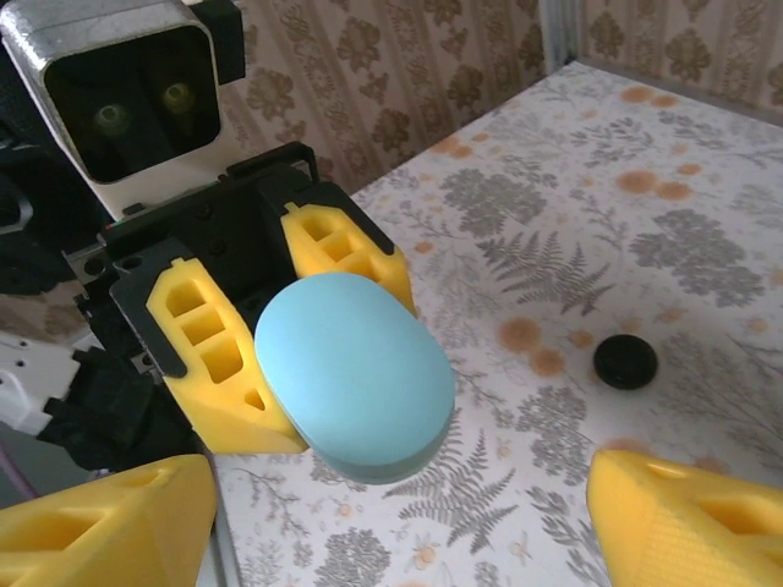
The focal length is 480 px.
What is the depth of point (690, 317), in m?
0.413
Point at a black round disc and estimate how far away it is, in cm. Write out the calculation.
Location: (624, 360)
Opposite edges: (625, 335), (625, 389)
Size in pixels = 389 - 335 = 54 px
Physical size ~ 4.6 cm
Depth = focal length * physical size / size in pixels = 480 * 4.6 / 54 = 40.9 cm
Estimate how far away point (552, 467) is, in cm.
37.2
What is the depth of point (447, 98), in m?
0.770
